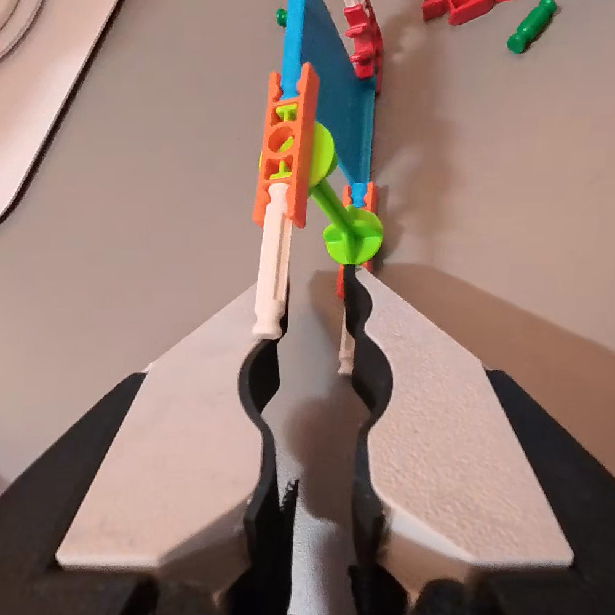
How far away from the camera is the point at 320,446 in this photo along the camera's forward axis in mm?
149

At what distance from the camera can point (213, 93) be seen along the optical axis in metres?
0.205

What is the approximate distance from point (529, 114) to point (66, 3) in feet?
0.733

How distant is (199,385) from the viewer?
0.091m

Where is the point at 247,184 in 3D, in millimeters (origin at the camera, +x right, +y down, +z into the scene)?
(-22, -45, 186)

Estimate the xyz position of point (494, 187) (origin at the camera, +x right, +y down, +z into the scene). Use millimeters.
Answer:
(58, -37, 154)

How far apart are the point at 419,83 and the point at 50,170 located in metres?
0.161

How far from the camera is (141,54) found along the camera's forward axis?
0.739 feet

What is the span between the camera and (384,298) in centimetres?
11.6

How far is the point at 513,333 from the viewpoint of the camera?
0.139 m

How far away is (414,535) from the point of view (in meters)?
0.065

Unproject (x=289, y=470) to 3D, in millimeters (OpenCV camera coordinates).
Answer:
(-5, 50, 150)

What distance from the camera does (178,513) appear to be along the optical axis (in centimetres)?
6.8

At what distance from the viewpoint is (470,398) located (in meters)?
0.087
